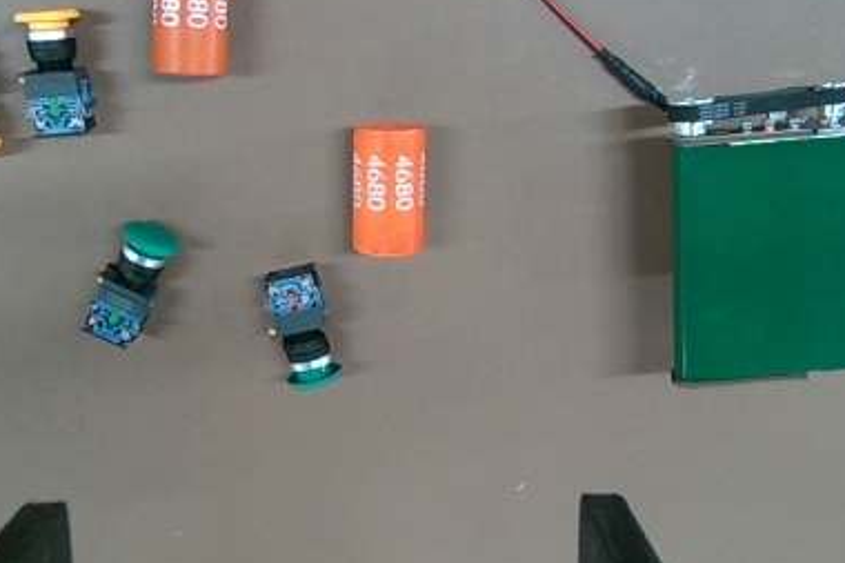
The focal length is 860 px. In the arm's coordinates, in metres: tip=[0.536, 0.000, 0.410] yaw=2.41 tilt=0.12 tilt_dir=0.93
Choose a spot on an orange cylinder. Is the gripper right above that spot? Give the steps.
Orange cylinder: pixel (390, 150)
Going straight down, the gripper lands at: (361, 168)
Offset right in the image ≈ 0.018 m
Offset up in the image ≈ 0.012 m
Image right, in the arm's axes = (cos(yaw), sin(yaw)) = (cos(2.41), sin(2.41)) = (-0.744, 0.668)
Image up, in the arm's axes = (-sin(yaw), cos(yaw)) = (-0.668, -0.744)
Move = offset right × image right + offset up × image up = 0.018 × (-0.744, 0.668) + 0.012 × (-0.668, -0.744) = (-0.021, 0.003) m
New position = tip + move = (0.536, 0.000) + (-0.021, 0.003) = (0.515, 0.003) m
Length of the move = √((-0.021)² + 0.003²) = 0.021 m
Lined up (within 0.02 m)? 0.021 ≥ 0.02, so no
